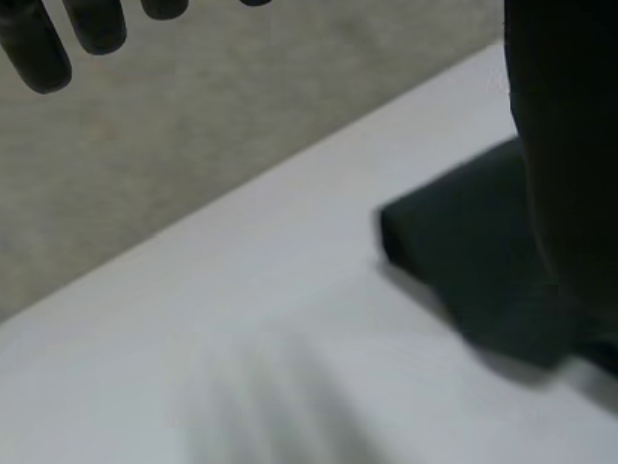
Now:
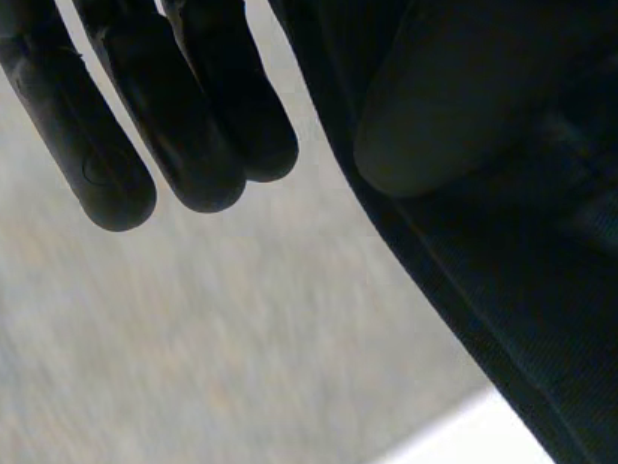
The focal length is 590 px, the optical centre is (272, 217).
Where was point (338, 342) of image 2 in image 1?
[196, 83]
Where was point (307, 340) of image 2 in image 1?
[166, 79]
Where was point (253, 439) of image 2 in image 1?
[112, 168]
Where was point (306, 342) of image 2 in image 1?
[165, 80]
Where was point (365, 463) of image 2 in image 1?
[215, 196]
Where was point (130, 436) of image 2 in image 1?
out of view
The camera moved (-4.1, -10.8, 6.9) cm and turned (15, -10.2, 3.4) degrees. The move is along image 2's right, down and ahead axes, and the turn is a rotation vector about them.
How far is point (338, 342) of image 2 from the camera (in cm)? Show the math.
Match in image 1: (196, 83)
Lens distortion: small
Without the rotation = (196, 83) rotated by (-15, 10.2, -3.4) degrees = (300, 242)
Disparity in y = 242 − 342 = -100 px
Pixels from centre = 242 − 217 = 25 px
Depth = (focal length × move down − pixels from centre × move ahead) ÷ disparity = (590 × (-10.8) − 25 × 6.9) ÷ (-100) = (-6372 − 172.5) ÷ (-100) = -6544.5 ÷ (-100) = 65.4 cm
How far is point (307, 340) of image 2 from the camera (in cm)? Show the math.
Match in image 1: (166, 79)
Lens distortion: small
Without the rotation = (166, 79) rotated by (-15, 10.2, -3.4) degrees = (271, 240)
Disparity in y = 240 − 340 = -100 px
Pixels from centre = 240 − 217 = 23 px
Depth = (focal length × move down − pixels from centre × move ahead) ÷ disparity = (590 × (-10.8) − 23 × 6.9) ÷ (-100) = (-6372 − 158.7) ÷ (-100) = -6530.7 ÷ (-100) = 65.3 cm
